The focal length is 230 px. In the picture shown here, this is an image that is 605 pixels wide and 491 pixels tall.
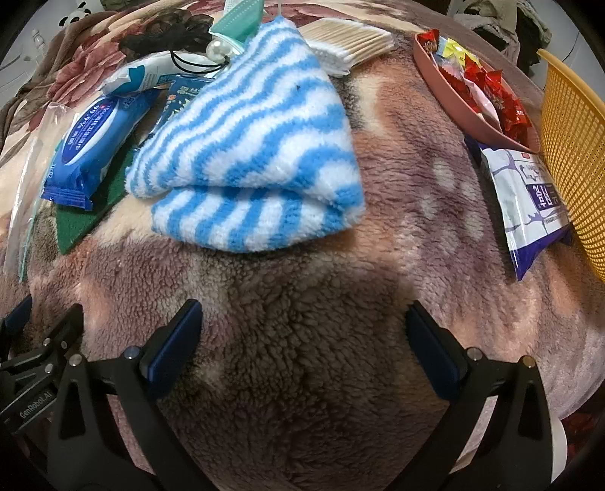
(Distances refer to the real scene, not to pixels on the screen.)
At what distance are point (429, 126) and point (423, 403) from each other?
150 mm

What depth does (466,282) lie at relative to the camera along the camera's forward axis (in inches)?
3.42

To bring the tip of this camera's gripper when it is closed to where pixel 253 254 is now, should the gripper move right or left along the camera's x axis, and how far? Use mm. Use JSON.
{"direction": "left", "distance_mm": 19}

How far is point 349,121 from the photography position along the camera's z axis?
11.4 cm

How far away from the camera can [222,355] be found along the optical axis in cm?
7.8

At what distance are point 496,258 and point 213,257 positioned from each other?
14.2 cm

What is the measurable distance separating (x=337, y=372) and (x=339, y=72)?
0.525 feet

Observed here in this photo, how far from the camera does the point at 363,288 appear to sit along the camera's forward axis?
85 millimetres

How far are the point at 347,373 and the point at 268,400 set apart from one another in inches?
1.21

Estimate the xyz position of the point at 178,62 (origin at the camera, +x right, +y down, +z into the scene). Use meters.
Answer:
(-0.091, -0.135, 0.119)

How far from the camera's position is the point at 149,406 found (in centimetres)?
4.0

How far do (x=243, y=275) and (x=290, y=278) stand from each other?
19mm

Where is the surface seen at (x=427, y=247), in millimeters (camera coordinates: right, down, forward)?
(56, 3, 91)

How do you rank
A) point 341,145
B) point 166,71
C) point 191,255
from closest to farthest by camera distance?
point 341,145, point 191,255, point 166,71

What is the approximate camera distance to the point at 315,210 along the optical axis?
0.234ft

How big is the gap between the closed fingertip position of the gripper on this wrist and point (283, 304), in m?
0.05

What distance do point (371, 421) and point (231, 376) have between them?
57 mm

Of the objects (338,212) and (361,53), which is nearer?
(338,212)

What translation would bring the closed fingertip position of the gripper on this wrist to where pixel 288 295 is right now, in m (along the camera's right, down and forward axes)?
(-0.005, -0.016, -0.044)

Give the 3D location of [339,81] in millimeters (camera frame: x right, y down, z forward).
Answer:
(27, -105, 125)

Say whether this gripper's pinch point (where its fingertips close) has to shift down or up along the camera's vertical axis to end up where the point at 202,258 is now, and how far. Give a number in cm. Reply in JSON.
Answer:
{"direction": "up", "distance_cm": 2.9}

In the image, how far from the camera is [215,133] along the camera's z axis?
7.5 centimetres

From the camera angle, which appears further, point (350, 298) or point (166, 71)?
point (166, 71)

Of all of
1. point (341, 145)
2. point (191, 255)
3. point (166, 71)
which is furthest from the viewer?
point (166, 71)

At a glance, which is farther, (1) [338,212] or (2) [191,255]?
(2) [191,255]

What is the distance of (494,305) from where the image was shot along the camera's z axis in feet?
0.27

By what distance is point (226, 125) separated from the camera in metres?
0.07
